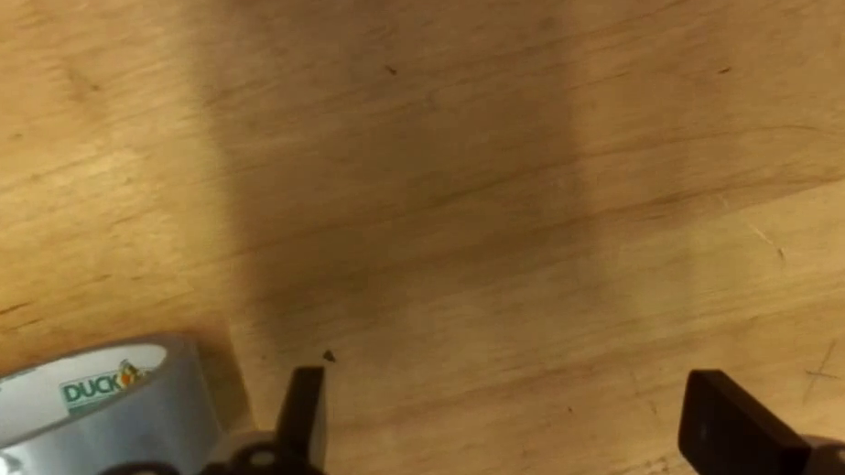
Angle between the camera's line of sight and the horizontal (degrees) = 80 degrees
